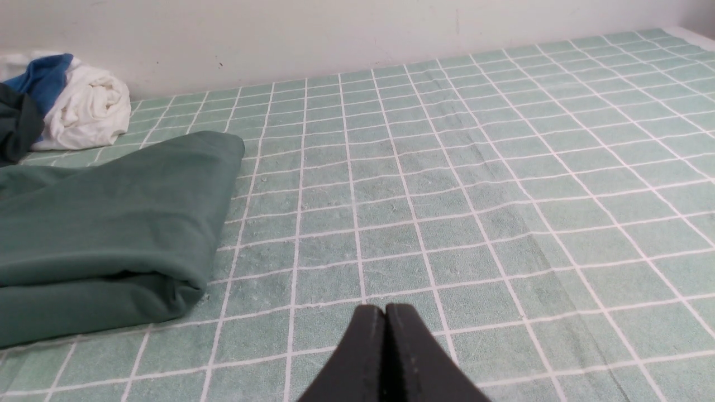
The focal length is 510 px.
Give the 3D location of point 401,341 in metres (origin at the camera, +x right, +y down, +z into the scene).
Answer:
(0.006, 0.025, 0.095)

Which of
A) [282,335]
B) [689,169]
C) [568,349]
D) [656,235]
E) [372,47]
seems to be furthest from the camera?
[372,47]

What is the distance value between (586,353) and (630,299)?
56 millimetres

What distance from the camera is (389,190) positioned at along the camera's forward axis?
1.473 feet

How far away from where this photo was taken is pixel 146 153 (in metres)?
0.466

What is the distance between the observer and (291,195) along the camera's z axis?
0.460 metres

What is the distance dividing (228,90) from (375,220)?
422 millimetres

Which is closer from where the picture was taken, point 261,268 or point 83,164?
point 261,268

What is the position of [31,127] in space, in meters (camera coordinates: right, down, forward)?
(-0.402, -0.099, 0.607)

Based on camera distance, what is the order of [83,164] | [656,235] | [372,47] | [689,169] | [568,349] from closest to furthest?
[568,349] < [656,235] < [689,169] < [83,164] < [372,47]

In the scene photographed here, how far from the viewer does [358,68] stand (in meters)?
0.747

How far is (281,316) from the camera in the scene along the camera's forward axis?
33.1 cm

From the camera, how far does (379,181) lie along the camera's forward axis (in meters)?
0.465

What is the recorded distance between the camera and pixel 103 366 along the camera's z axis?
1.024 ft

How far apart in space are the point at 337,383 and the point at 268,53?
70.3cm

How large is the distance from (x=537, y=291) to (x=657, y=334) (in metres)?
0.069

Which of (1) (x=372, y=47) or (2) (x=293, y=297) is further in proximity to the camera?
(1) (x=372, y=47)

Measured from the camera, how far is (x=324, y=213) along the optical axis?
16.85 inches

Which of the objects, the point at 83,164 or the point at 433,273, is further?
the point at 83,164

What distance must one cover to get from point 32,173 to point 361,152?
0.305m

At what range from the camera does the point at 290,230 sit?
412 millimetres

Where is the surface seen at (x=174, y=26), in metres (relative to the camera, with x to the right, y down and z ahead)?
(-0.264, -0.250, 0.693)

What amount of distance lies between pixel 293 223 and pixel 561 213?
0.213 m
